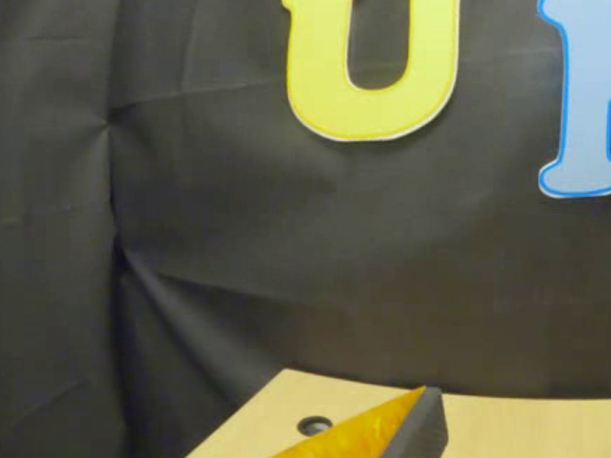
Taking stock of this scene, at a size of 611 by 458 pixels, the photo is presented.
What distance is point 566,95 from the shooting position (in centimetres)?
47.1

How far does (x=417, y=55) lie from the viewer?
22.72 inches

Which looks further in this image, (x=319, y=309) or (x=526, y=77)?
(x=319, y=309)

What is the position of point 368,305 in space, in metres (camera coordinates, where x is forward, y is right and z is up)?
(0.683, 0.092, -0.132)

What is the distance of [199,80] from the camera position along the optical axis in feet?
2.627

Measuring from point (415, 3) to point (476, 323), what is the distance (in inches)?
21.35

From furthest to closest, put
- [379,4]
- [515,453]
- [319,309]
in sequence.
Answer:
[319,309]
[379,4]
[515,453]

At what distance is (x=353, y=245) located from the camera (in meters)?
0.674

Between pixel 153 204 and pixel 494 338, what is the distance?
70.9 cm

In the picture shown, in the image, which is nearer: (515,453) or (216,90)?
(515,453)

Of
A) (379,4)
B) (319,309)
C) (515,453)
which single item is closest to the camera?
(515,453)

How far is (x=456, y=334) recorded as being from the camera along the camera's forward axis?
620 millimetres

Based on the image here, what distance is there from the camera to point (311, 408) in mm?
711

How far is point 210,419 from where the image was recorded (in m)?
1.021

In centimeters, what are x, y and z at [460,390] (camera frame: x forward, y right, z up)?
(64.4, 22.1, -29.6)

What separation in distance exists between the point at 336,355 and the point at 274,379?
0.547 feet

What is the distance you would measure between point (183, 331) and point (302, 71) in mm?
654

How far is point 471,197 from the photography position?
0.566 metres

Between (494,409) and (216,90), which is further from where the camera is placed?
(216,90)

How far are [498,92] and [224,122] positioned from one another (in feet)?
1.549

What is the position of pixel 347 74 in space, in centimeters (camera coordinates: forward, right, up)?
(63.8, 4.8, 25.7)

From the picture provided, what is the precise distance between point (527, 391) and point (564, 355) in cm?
9.8

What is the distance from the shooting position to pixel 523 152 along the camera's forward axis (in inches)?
20.42
